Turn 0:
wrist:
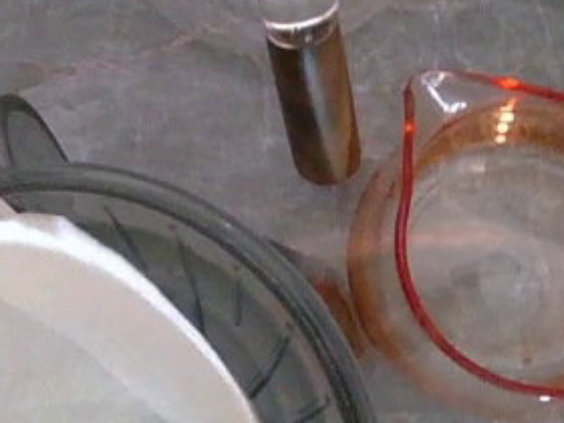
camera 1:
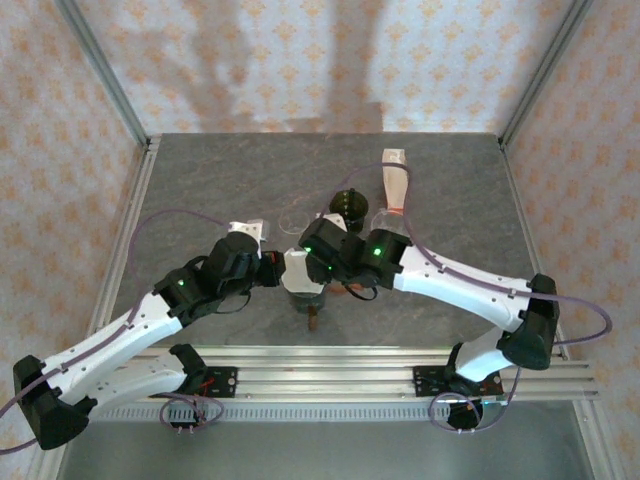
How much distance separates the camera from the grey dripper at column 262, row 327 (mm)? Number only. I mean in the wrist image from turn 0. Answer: 127
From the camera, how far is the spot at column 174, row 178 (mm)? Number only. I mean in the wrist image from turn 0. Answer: 301
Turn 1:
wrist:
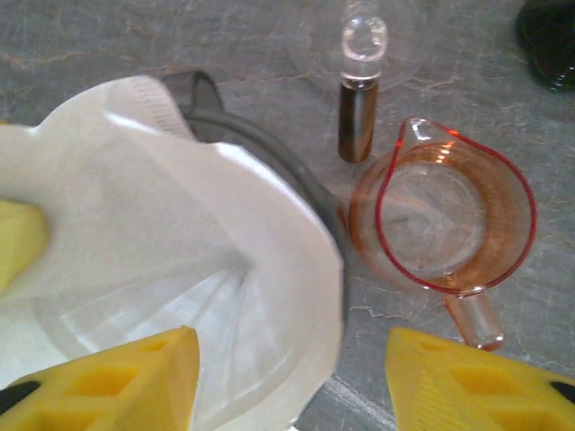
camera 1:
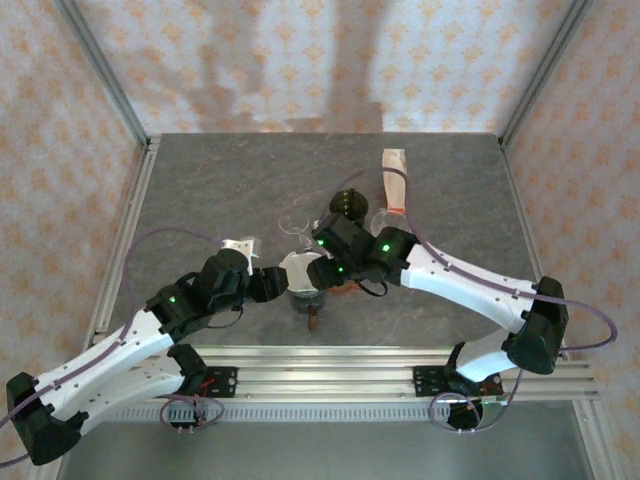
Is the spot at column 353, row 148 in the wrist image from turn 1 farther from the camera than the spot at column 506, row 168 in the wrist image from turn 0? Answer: No
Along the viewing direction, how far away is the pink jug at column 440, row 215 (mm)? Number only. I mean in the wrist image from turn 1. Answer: 253
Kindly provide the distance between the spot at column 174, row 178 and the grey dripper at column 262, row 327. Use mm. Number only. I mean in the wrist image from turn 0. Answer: 181
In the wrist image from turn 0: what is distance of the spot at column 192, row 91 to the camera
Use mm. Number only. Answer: 305
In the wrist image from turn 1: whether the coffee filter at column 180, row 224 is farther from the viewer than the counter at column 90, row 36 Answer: No
